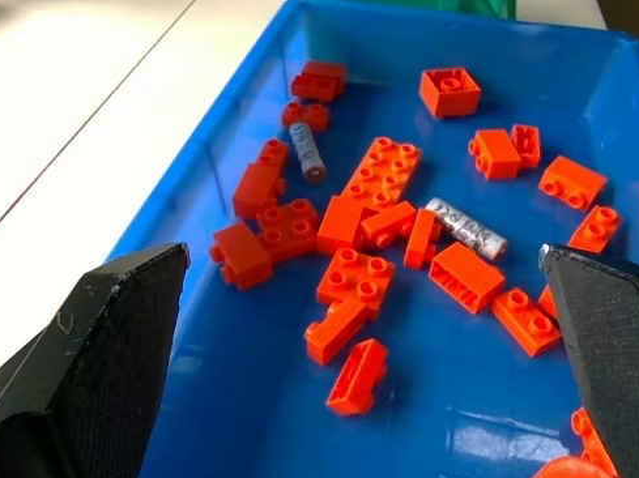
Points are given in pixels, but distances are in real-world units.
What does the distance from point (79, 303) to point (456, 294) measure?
0.205m

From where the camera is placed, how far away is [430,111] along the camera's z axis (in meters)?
0.351

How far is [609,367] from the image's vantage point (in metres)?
0.080

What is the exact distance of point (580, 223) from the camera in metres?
0.281

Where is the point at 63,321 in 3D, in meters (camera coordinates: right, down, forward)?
(-0.033, 0.011, 0.067)

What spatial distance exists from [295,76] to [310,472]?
257mm

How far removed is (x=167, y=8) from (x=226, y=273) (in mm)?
336

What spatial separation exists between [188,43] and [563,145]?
0.303m

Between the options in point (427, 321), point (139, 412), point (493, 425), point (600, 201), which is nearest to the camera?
point (139, 412)

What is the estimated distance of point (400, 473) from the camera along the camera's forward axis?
0.650 feet

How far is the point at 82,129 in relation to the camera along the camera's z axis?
34.6 cm

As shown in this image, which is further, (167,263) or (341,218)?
(341,218)

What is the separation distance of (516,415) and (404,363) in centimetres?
4.9

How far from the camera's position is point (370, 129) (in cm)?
33.8

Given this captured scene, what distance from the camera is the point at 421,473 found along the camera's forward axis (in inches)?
7.79

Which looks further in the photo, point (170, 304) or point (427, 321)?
point (427, 321)

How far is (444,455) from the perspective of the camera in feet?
0.664

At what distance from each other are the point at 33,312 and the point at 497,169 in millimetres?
259

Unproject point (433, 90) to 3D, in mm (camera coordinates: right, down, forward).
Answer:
(75, -97, 335)

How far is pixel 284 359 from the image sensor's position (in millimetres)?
229

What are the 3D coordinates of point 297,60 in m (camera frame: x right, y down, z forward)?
(-0.015, -0.124, 0.356)

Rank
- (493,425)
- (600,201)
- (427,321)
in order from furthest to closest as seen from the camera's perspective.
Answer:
1. (600,201)
2. (427,321)
3. (493,425)

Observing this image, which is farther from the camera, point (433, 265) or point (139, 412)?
point (433, 265)
